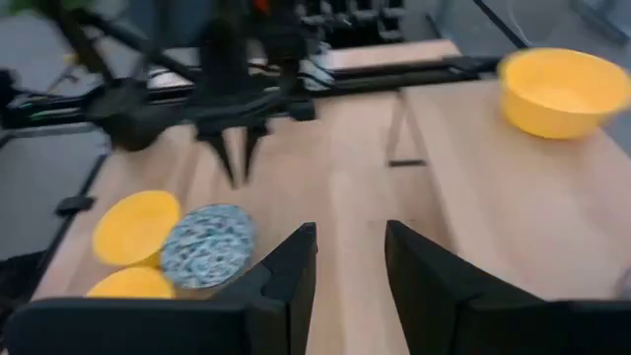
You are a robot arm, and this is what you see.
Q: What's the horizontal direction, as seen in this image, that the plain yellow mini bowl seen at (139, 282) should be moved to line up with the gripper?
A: Right.
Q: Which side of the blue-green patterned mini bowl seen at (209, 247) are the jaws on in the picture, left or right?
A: Right.
